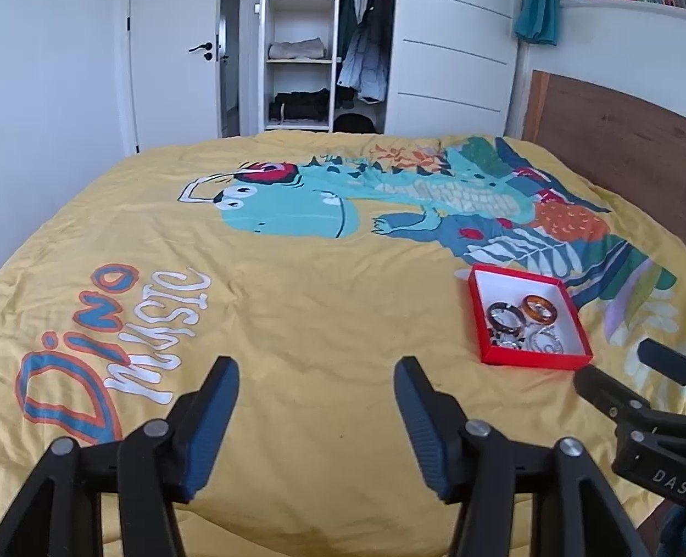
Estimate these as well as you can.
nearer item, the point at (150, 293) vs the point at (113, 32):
the point at (150, 293)
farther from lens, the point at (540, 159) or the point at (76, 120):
the point at (76, 120)
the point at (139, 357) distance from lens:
39 cm
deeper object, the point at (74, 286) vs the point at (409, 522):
the point at (74, 286)
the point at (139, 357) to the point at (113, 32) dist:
251 cm
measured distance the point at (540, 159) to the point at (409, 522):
125 cm
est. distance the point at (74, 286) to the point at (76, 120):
175 cm
